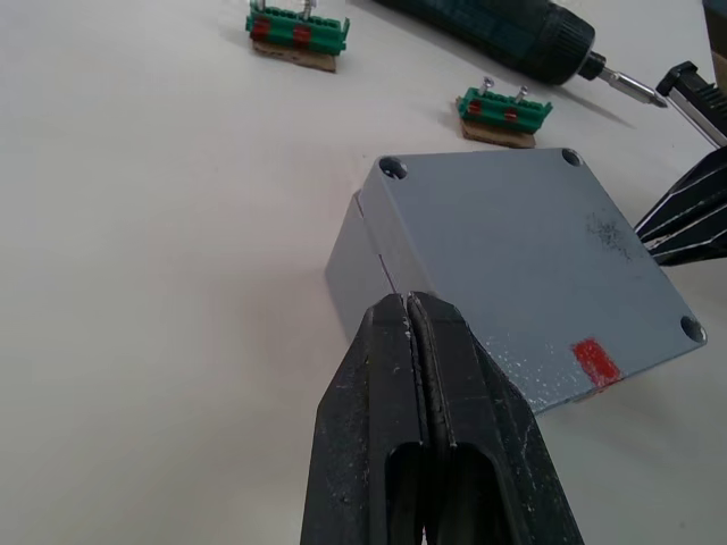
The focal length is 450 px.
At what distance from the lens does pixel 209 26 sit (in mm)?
211

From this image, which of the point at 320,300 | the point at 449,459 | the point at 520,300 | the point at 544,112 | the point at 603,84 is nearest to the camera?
the point at 449,459

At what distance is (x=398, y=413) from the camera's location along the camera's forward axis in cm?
6.1

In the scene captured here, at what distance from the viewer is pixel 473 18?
25.6cm

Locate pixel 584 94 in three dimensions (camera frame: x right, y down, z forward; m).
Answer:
(0.145, -0.118, 0.294)

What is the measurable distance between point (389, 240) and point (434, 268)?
0.02 meters

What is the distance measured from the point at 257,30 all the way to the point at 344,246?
13.1 cm

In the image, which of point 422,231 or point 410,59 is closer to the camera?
point 422,231

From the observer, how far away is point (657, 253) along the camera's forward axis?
15.0 centimetres

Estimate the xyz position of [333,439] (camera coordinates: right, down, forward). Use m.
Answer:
(-0.004, 0.023, 0.060)

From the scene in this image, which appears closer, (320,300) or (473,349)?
(473,349)

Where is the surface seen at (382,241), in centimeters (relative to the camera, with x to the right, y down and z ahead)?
(0.5, -0.8, 12.1)

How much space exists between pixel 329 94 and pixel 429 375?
0.18 metres

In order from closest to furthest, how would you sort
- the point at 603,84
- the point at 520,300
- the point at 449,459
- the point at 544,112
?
the point at 449,459 → the point at 520,300 → the point at 544,112 → the point at 603,84

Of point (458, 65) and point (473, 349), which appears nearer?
point (473, 349)

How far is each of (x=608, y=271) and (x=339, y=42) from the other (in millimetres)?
169

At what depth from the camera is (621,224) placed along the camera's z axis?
13.5cm

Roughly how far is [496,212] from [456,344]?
2.35 inches

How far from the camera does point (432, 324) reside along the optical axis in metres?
0.08

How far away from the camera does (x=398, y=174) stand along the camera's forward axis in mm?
122

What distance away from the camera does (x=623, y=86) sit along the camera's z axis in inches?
10.85

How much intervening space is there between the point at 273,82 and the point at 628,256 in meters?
0.16

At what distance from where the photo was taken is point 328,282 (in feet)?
0.51
